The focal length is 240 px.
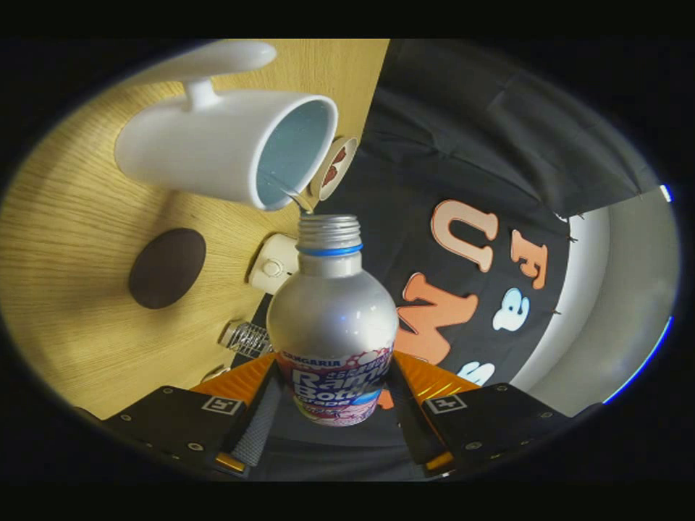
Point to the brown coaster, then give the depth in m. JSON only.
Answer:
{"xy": [167, 268], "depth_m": 0.176}

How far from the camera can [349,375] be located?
0.100 m

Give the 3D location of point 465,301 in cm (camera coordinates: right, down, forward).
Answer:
(43.0, 16.4, 77.5)

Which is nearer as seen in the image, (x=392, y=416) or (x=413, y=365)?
(x=413, y=365)

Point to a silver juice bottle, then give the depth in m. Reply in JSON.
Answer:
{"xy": [332, 318], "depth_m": 0.095}

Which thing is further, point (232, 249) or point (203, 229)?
point (232, 249)

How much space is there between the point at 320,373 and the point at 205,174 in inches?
4.48

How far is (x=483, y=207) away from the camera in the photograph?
78.6cm

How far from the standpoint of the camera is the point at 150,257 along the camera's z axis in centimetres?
14.5

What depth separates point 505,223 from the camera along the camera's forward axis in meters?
0.783

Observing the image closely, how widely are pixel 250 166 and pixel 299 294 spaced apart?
64 mm

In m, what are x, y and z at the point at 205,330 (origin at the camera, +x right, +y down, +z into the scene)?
(-0.241, 0.136, 0.337)

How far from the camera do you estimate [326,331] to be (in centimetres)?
9.4

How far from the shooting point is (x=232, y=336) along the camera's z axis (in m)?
0.401

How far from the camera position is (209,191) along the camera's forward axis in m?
0.089

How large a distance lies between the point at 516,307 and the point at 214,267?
1026 millimetres

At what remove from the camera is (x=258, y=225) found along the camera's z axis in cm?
35.2

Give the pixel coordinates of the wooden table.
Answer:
(69, 217)

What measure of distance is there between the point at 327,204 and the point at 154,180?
726 mm

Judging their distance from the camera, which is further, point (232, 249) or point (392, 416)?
point (392, 416)
